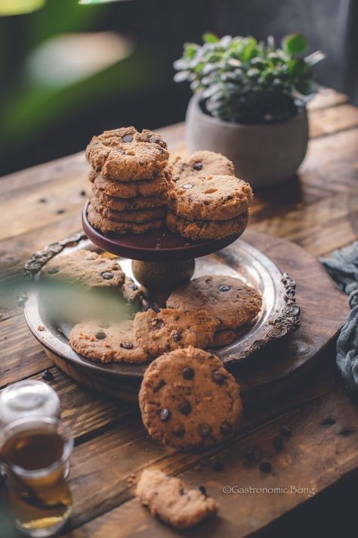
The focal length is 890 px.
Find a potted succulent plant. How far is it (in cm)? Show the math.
Location: (251, 103)
Endpoints: (210, 33), (284, 180)
Size in pixels = sqrt((284 - 210)**2 + (180 - 33)**2) = 165 px
True size ~ 14.4 cm
Depth = focal length * true size / size in pixels = 890 * 14.4 / 165 = 77.7 cm
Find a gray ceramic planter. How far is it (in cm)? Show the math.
Location: (251, 144)
Endpoints: (187, 128), (303, 157)
Size in pixels = sqrt((303 - 187)**2 + (157 - 128)**2) = 120 px
True size ~ 10.5 cm
Depth = focal length * true size / size in pixels = 890 * 10.5 / 120 = 77.9 cm
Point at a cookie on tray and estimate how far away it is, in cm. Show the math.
Location: (189, 399)
Endpoints: (146, 369), (234, 431)
Size in pixels = sqrt((234 - 146)**2 + (431 - 369)**2) = 108 px
True size ~ 6.6 cm
Depth = focal length * true size / size in pixels = 890 * 6.6 / 108 = 54.4 cm
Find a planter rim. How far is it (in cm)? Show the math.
Location: (245, 125)
Endpoints: (199, 113), (300, 118)
Size in pixels = sqrt((300 - 199)**2 + (118 - 113)**2) = 101 px
True size ~ 9.2 cm
Depth = focal length * true size / size in pixels = 890 * 9.2 / 101 = 81.1 cm
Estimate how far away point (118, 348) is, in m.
0.581
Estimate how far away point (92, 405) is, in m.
0.587
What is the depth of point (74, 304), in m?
0.628
